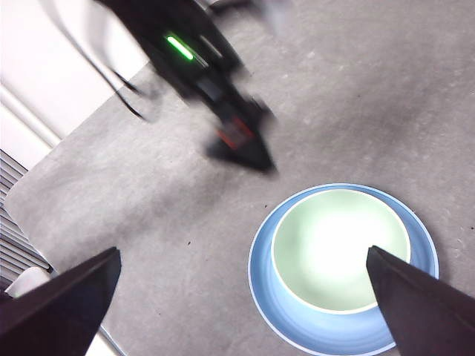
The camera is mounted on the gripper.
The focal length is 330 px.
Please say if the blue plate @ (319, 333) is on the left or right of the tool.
right
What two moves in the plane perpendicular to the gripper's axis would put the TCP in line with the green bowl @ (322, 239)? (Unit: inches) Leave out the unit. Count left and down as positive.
-3.8, 5.8
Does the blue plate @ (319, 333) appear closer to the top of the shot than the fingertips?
no
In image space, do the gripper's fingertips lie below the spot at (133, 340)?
no
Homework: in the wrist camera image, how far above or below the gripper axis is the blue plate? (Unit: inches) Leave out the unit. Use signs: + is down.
8.0
